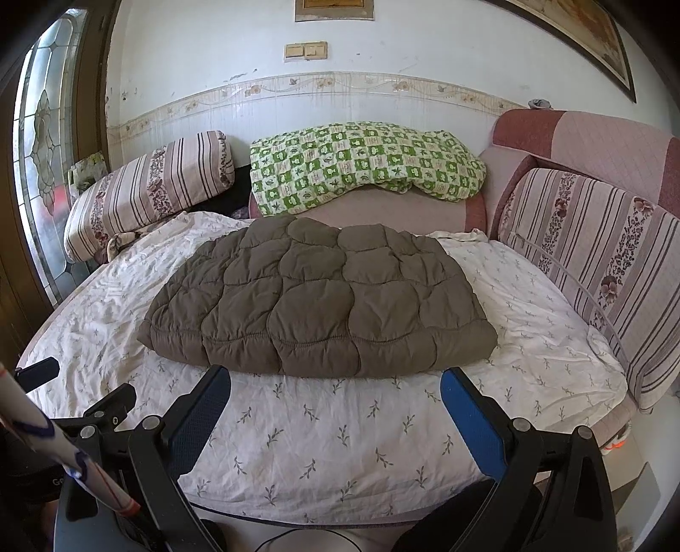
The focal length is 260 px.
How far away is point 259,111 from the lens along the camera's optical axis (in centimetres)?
85.3

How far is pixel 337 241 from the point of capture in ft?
1.559

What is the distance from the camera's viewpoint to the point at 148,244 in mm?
702

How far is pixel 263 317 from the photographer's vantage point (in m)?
0.318

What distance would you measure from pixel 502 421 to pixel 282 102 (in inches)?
45.34

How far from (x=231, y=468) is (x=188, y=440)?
0.709ft

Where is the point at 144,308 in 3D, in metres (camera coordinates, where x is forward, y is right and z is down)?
(0.443, -0.402, 0.033)

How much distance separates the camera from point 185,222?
77.7 centimetres

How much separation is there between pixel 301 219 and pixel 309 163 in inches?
12.68

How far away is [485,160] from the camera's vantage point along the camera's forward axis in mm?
838

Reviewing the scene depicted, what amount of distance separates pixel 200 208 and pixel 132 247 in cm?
28.8

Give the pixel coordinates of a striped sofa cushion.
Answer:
(595,263)

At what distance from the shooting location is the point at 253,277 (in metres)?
0.369

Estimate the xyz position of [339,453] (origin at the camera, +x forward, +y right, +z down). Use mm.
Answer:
(245, 4, 174)

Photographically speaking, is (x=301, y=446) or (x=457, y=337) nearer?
(x=301, y=446)

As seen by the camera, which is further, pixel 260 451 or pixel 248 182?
pixel 248 182

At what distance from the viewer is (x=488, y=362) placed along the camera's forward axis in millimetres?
341

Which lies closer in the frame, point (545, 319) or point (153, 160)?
point (545, 319)
